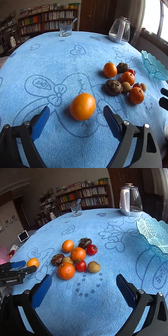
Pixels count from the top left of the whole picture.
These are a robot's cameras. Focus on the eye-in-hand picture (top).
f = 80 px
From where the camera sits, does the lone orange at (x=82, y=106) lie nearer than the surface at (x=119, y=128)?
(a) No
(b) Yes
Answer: a
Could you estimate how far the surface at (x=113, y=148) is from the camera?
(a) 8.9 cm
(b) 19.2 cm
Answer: a
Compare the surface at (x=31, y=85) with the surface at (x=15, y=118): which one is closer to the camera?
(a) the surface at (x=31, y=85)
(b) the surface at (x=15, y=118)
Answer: b
